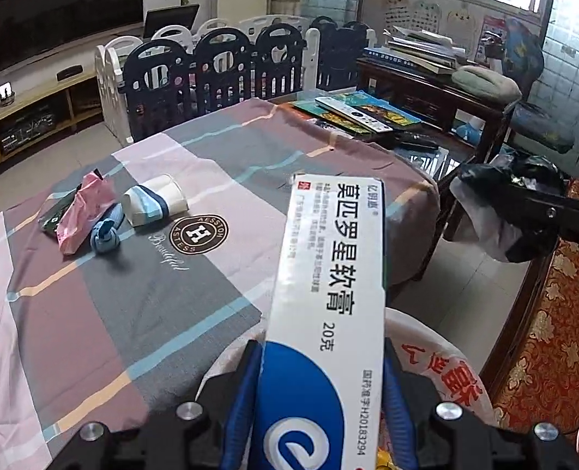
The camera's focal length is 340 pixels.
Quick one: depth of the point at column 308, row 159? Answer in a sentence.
The point at column 308, row 159 lies at roughly 595 millimetres from the camera.
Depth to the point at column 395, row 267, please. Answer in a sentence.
By my estimate, the point at column 395, row 267 is 541 millimetres from the camera.
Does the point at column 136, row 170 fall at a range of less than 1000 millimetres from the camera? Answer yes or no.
yes
